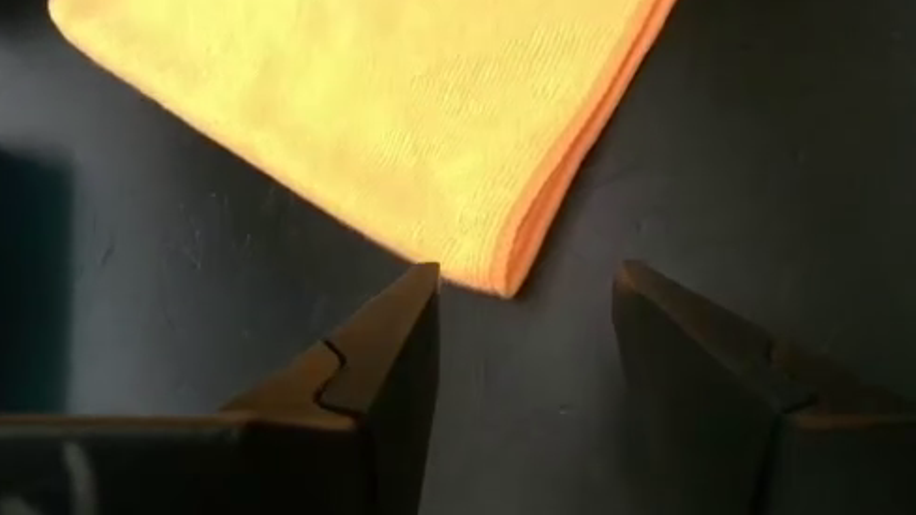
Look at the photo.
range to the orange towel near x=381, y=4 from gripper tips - 158 mm
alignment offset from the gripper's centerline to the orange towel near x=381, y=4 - left by 46 mm, up by 42 mm
